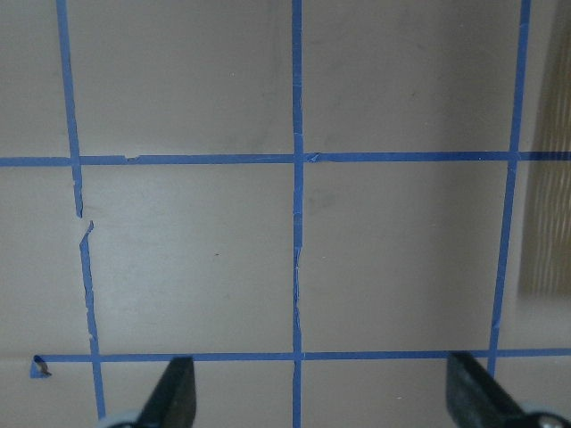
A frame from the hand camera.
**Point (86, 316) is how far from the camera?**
19.4 in.

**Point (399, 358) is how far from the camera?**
20.0 in.

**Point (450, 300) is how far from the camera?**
19.4 in.

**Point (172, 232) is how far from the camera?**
18.6 in.

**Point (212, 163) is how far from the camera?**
18.0 in.

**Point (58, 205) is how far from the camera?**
18.3 in.

